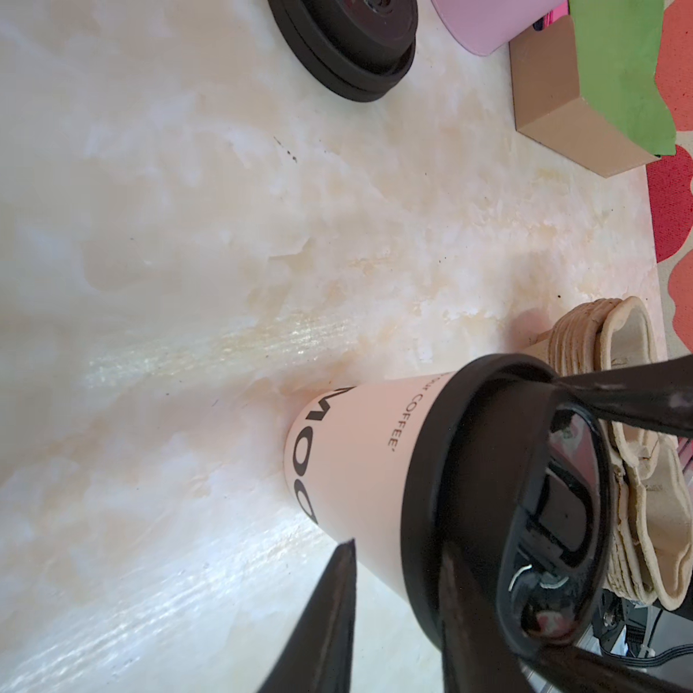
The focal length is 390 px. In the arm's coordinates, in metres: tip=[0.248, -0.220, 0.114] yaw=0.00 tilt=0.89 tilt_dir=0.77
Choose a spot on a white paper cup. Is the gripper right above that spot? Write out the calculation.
White paper cup: at (360, 456)
Going straight down, the gripper lands at: (242, 480)
Offset right in the image ≈ 0.014 m
Offset up in the image ≈ 0.017 m
Image right, in the arm's axes = (cos(yaw), sin(yaw)) = (cos(0.00), sin(0.00)) = (1.000, 0.000)
Image up, in the arm's axes = (-sin(yaw), cos(yaw)) = (0.000, 1.000)
Move = offset right × image right + offset up × image up = 0.014 × (1.000, 0.000) + 0.017 × (0.000, 1.000) = (0.014, 0.017) m
New position = tip + move = (0.248, -0.220) + (0.014, 0.017) = (0.262, -0.203) m
Distance to move = √(0.014² + 0.017²) = 0.022 m
Lined up (within 0.02 m)? 0.022 ≥ 0.02, so no
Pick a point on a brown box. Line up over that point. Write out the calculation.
Brown box: at (563, 101)
Going straight down, the gripper lands at: (242, 480)
Offset right in the image ≈ 0.230 m
Offset up in the image ≈ 0.249 m
Image right, in the arm's axes = (cos(yaw), sin(yaw)) = (cos(0.00), sin(0.00)) = (1.000, 0.000)
Image up, in the arm's axes = (-sin(yaw), cos(yaw)) = (0.000, 1.000)
Move = offset right × image right + offset up × image up = 0.230 × (1.000, 0.000) + 0.249 × (0.000, 1.000) = (0.230, 0.249) m
New position = tip + move = (0.248, -0.220) + (0.230, 0.249) = (0.478, 0.029) m
Distance to move = √(0.230² + 0.249²) = 0.339 m
Lined up before the move (within 0.02 m)? 0.339 ≥ 0.02, so no
